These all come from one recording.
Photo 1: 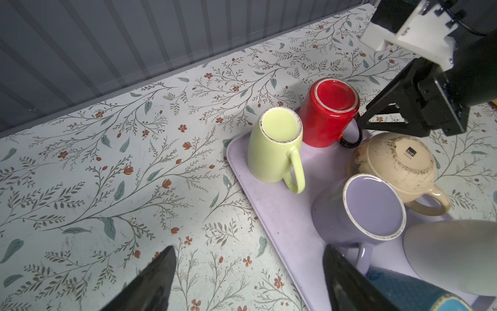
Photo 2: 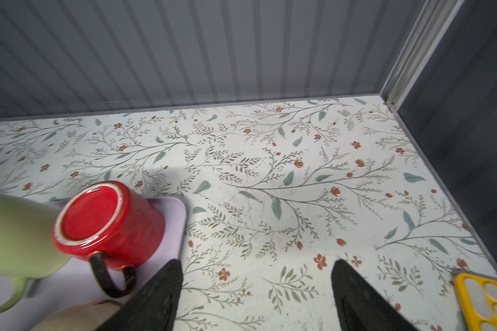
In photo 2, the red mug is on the left.
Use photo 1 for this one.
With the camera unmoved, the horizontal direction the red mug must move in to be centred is left.
